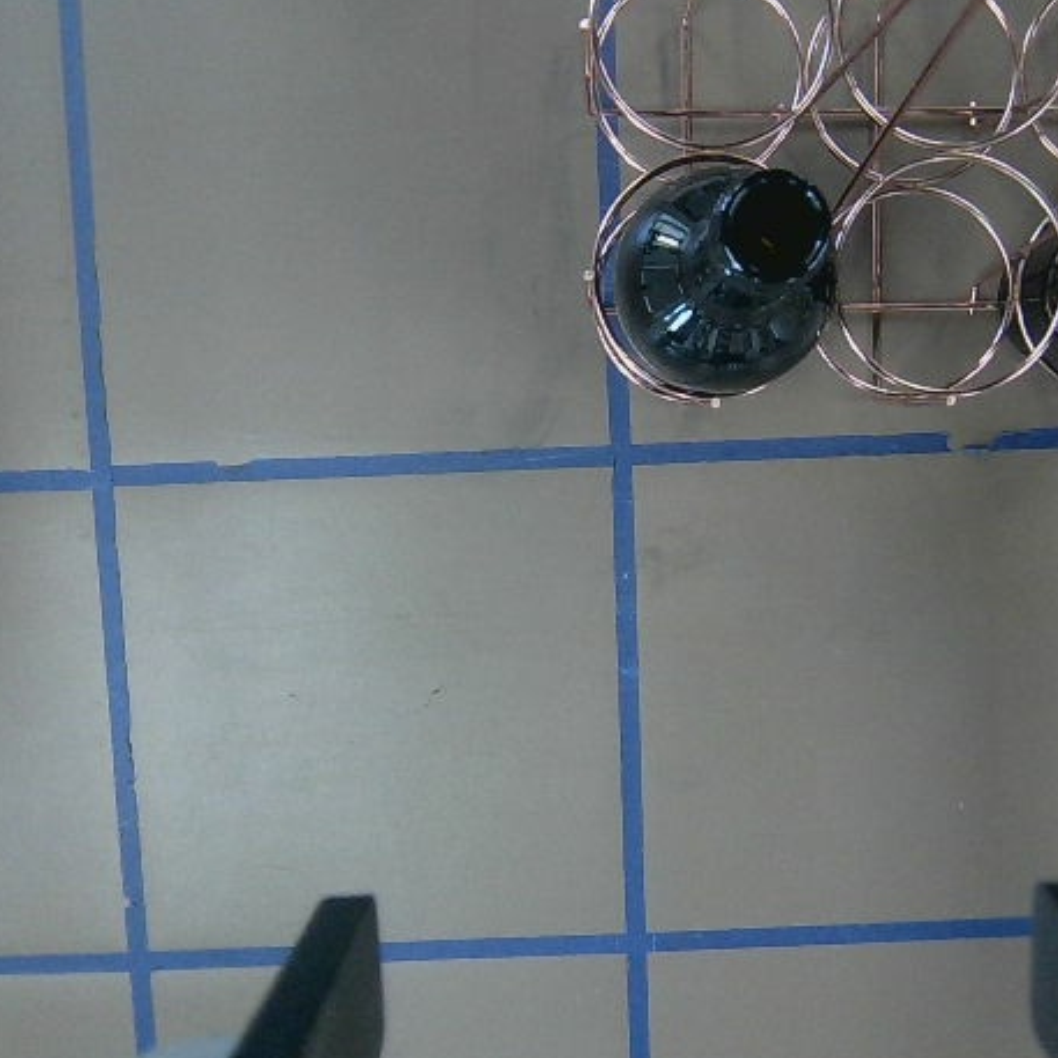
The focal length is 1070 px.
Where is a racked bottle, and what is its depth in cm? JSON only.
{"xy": [723, 274], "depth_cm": 25.0}
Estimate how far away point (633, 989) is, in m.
0.527
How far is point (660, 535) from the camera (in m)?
0.505
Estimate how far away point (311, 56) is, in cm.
48.3
